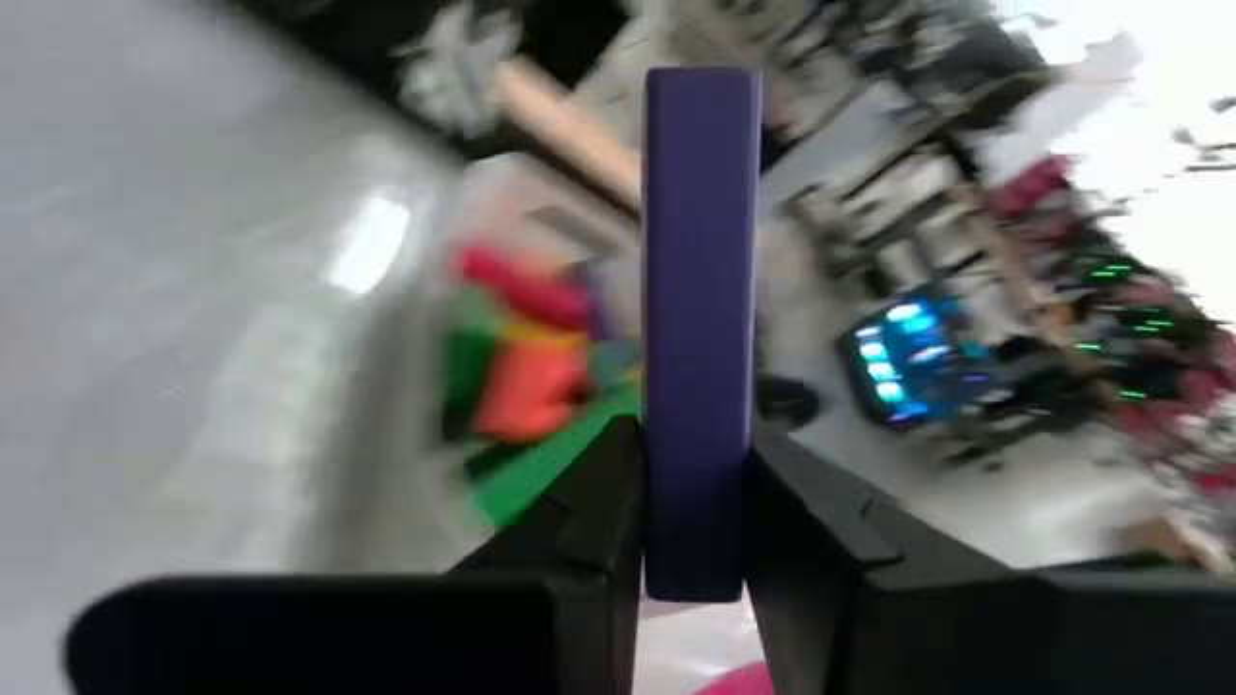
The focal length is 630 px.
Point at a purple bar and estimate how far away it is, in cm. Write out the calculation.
Pixel: (702, 124)
Endpoints: (688, 599), (704, 70)
Apparent size = √((704 − 688)² + (599 − 70)²) = 529 px
Physical size ≈ 7.3 cm
Depth = focal length × physical size ÷ apparent size = 630 × 7.3 ÷ 529 = 8.7 cm
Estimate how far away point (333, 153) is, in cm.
34.2
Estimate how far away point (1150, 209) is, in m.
3.037
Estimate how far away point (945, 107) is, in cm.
346.7
